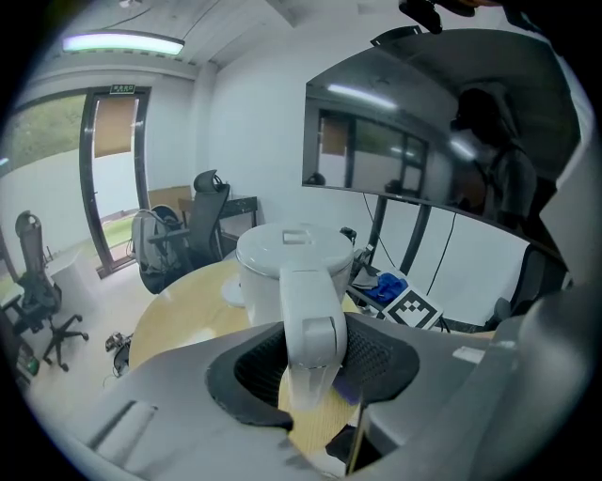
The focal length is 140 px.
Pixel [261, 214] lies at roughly 143.6 centimeters from the camera.
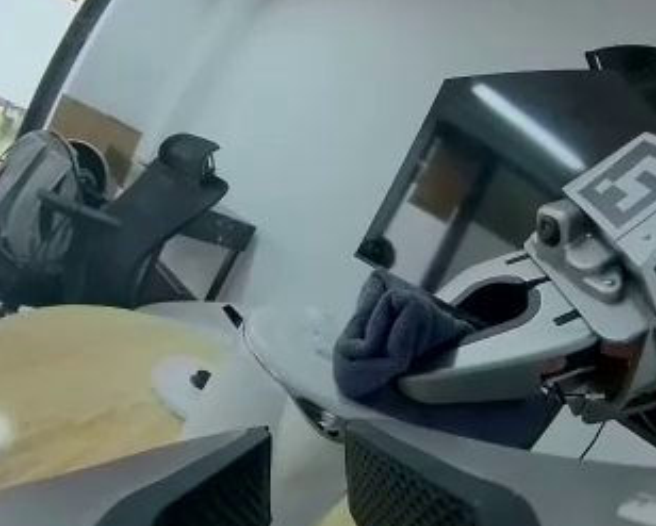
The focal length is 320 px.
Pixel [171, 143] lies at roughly 116.1 centimeters from the camera.
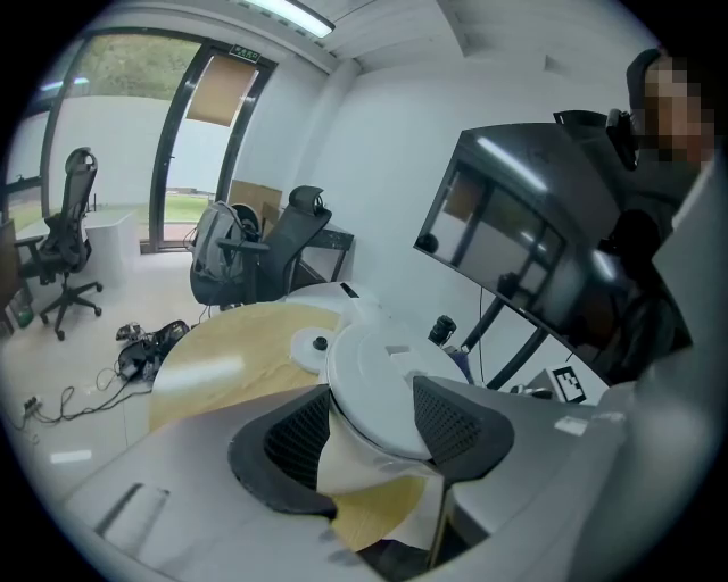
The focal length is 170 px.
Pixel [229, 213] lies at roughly 63.6 centimeters from the camera.
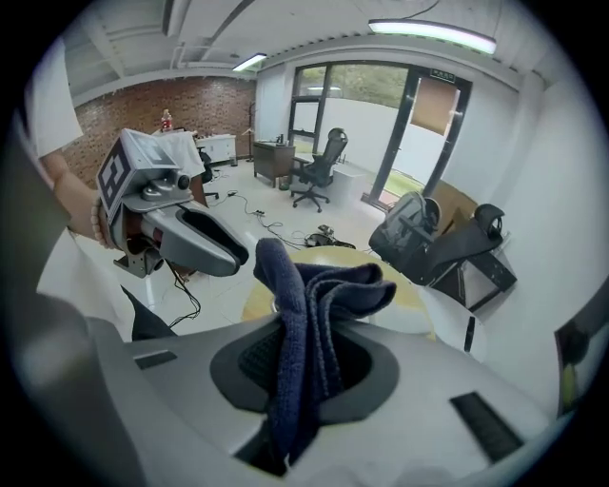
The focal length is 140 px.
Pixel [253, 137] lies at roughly 353.0 centimeters from the camera.
